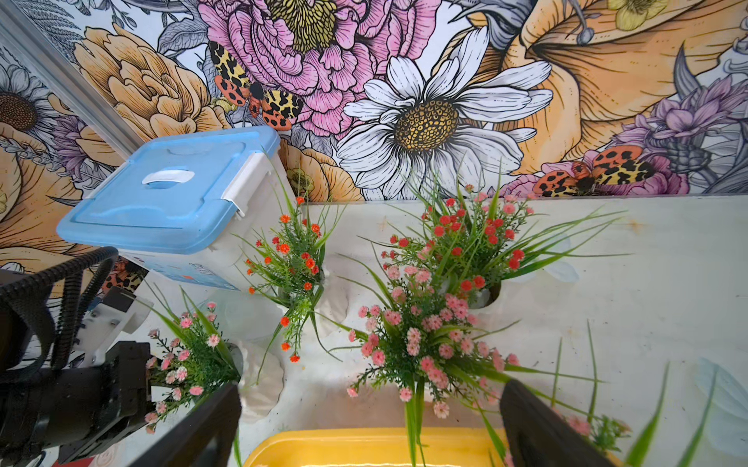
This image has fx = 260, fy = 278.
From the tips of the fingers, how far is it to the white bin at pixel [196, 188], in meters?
Estimated at 0.397 meters.
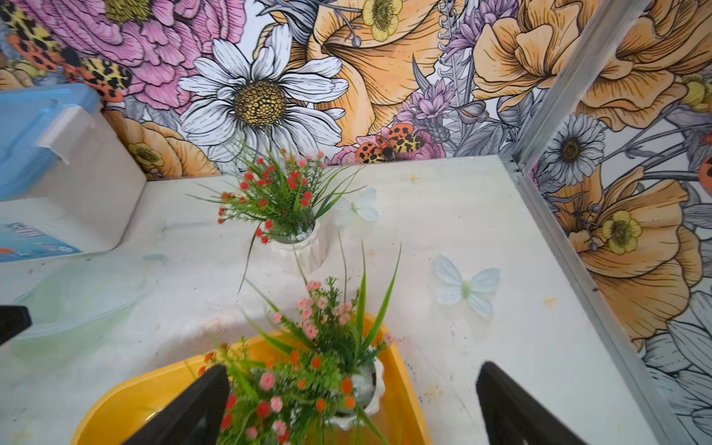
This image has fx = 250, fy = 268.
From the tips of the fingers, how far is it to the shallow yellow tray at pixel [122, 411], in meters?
Estimated at 0.373 meters.
